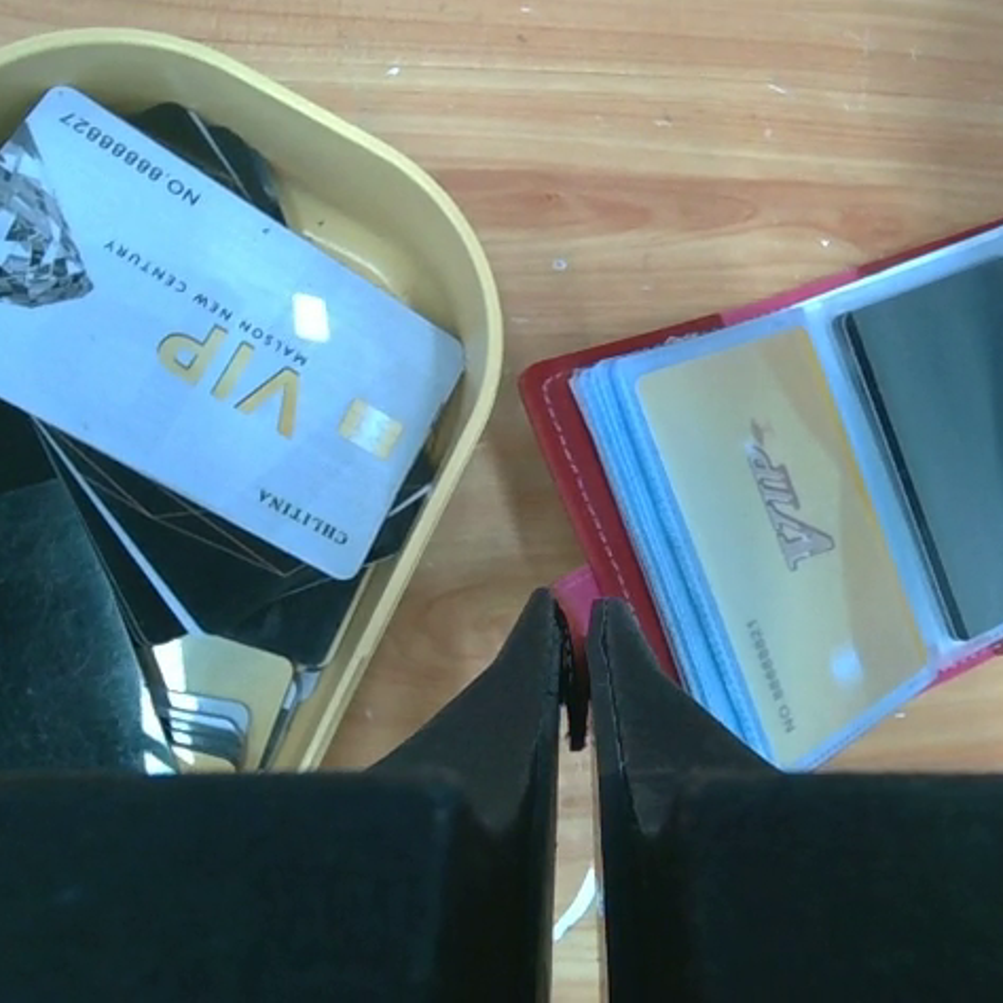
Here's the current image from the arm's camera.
The maximum extent of the gold card located at 741,411 is roughly 91 mm.
The direct distance between the silver VIP card located at 104,288 and the grey card located at 995,468 works out to 199 mm.
Between the gold card located at 741,411 and the silver VIP card located at 104,288, the greater distance from the camera belongs to the gold card.
